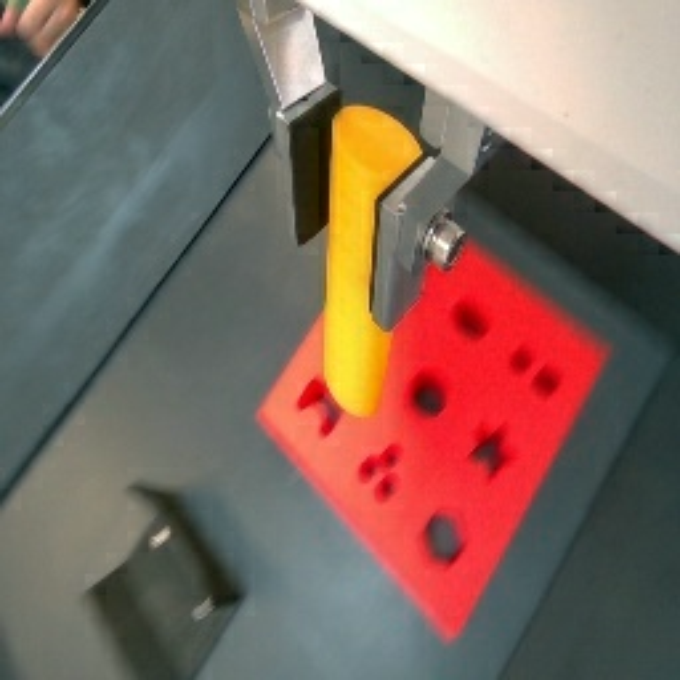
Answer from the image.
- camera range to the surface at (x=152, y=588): 43.1 centimeters
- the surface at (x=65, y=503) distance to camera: 48.5 centimeters
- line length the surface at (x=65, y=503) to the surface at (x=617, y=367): 61.3 centimeters
